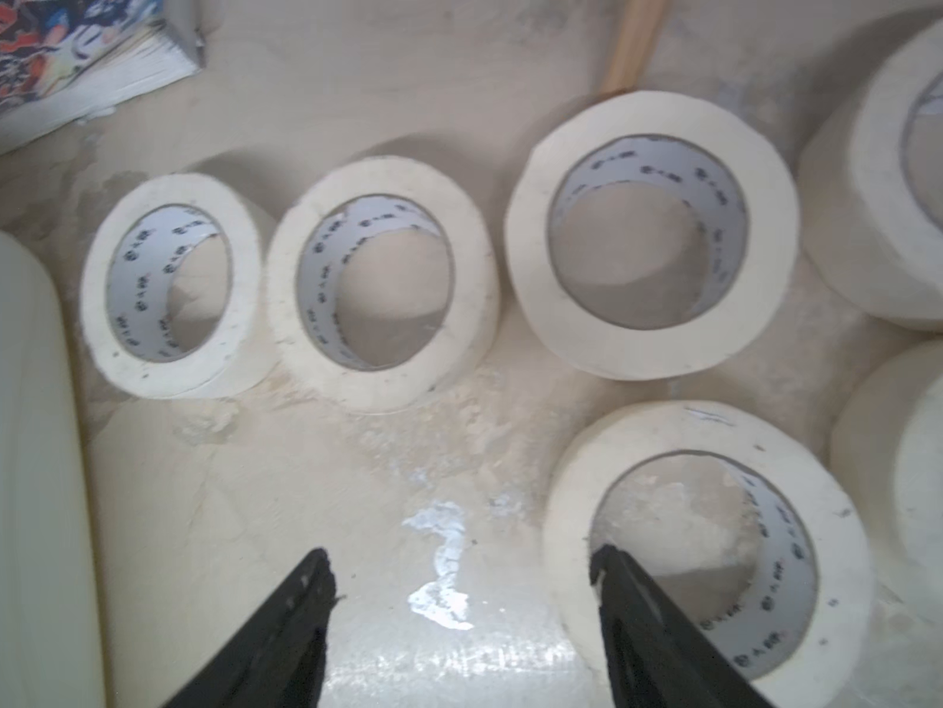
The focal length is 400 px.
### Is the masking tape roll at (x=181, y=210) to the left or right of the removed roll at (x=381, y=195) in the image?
left

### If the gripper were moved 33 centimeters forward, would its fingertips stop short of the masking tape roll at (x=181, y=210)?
no

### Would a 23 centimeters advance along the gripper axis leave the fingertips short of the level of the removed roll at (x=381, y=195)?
no

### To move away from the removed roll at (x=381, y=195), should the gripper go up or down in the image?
down

